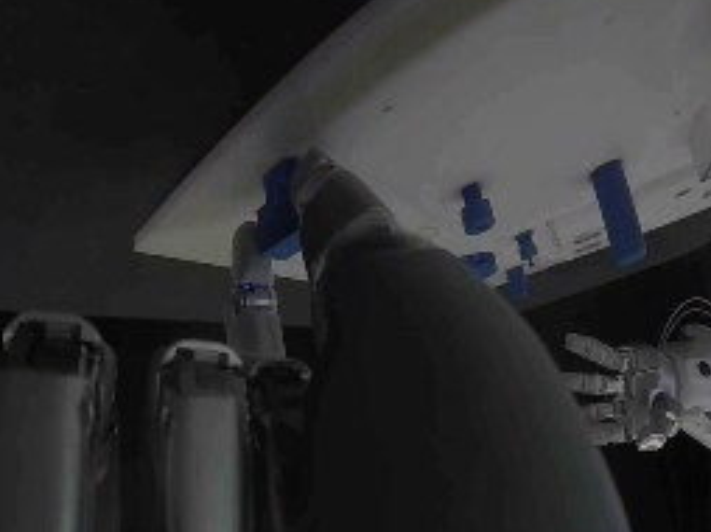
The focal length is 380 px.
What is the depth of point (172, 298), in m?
0.27
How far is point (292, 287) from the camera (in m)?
0.30
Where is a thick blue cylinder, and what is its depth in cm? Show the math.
Position in the image: (611, 189)
Endpoints: (604, 166), (632, 260)
Size in the image = sqrt((632 - 604)^2 + (260 - 166)^2) = 98 px
True size ≈ 3.6 cm
Distance = focal length * true size / size in the image = 380 * 3.6 / 98 = 14.0 cm
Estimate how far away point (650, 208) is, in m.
0.22
